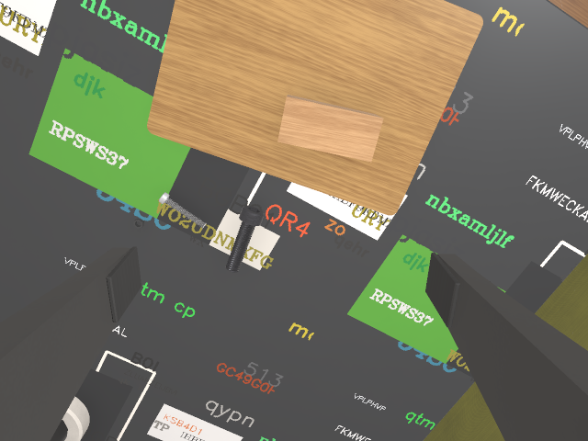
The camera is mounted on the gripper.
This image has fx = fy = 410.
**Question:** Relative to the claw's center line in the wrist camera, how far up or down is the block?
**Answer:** 1.1 centimetres up

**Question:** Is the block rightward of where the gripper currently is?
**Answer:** yes

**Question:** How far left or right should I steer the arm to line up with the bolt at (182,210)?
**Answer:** 11.5 centimetres left

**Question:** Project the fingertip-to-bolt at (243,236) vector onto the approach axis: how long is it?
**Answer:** 28.8 centimetres

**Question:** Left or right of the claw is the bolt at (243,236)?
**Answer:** left

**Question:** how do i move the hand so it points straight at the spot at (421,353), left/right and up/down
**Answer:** 16.7 centimetres right, then 27.4 centimetres down

